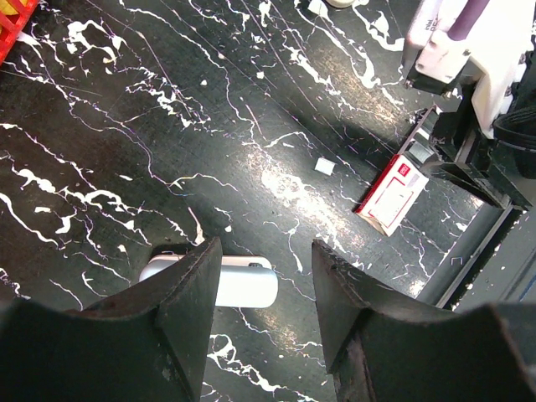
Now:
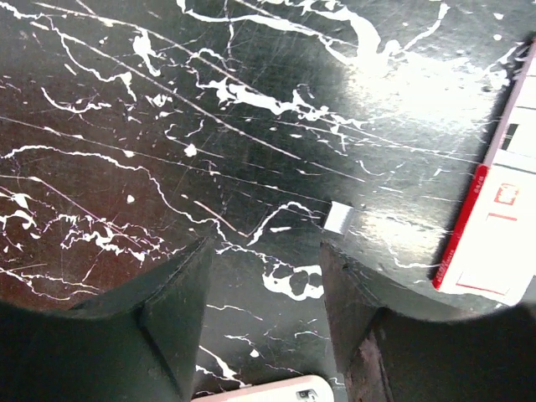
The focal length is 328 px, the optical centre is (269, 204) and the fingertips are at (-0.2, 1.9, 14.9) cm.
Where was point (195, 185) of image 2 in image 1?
[252, 95]
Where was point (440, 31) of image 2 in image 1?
[397, 86]
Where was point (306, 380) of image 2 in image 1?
[256, 258]
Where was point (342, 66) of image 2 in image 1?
[355, 77]
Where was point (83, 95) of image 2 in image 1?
[212, 9]
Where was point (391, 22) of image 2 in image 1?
[380, 71]
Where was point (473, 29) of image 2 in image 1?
[409, 93]
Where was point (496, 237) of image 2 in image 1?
[393, 191]
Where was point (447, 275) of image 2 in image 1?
[363, 209]
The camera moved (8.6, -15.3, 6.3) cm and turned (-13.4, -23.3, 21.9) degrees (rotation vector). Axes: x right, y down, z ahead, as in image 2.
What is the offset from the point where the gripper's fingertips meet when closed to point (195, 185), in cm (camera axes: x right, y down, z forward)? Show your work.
In image 1: (252, 95)
Lens distortion: small
With the camera's turn undone = (252, 95) rotated by (13.4, 23.3, -21.9) degrees = (330, -15)
Disparity in y = -15 - 185 = -200 px
Pixels from centre = -15 - 204 = -219 px
Depth = (focal length · move down - pixels from centre · move ahead) / disparity = (328 · (-15.3) - (-219) · 6.3) / (-200) = (-5018.4 - (-1379.7)) / (-200) = -3638.7 / (-200) = 18.2 cm
Right of the camera = (x - centre x) · depth / focal length = (195 - 269) · 18.2 / 328 = -4.1 cm
Down from the camera = (y - centre y) · depth / focal length = (185 - 204) · 18.2 / 328 = -1.1 cm
From the fingertips = (right, down, depth) - fingertips = (-4.1, -1.1, 18.2) - (-0.2, 1.9, 14.9) = (-3.9, -3.0, 3.3) cm
Would the fingertips close on that exact spot? no
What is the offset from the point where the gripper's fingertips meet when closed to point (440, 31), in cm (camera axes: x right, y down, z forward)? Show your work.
In image 1: (397, 86)
Lens distortion: small
With the camera's turn undone = (397, 86) rotated by (13.4, 23.3, -21.9) degrees = (524, -157)
Disparity in y = -157 - 31 = -188 px
Pixels from centre = -157 - 204 = -361 px
Depth = (focal length · move down - pixels from centre · move ahead) / disparity = (328 · (-15.3) - (-361) · 6.3) / (-188) = (-5018.4 - (-2274.3)) / (-188) = -2744.1 / (-188) = 14.6 cm
Right of the camera ≈ 7.8 cm
Down from the camera ≈ -7.8 cm
From the fingertips = (right, down, depth) - fingertips = (7.8, -7.8, 14.6) - (-0.2, 1.9, 14.9) = (8.0, -9.7, -0.3) cm
Would the fingertips close on that exact spot? no
